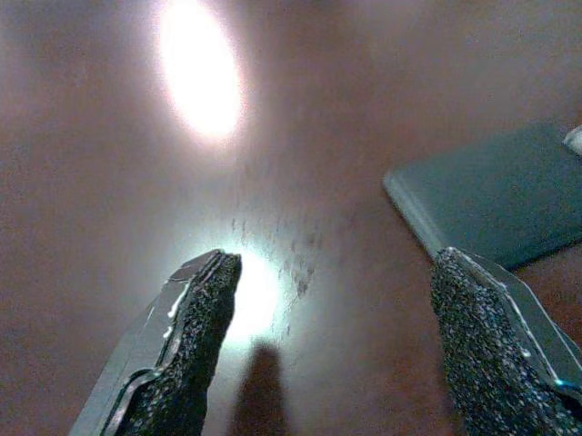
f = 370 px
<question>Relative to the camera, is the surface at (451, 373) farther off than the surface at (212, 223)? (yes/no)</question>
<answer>No.</answer>
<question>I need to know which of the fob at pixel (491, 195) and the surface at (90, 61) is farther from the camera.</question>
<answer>The farther one is the surface at (90, 61).</answer>
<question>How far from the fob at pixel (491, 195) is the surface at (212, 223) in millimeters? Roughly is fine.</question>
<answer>Estimated: 125 mm.</answer>
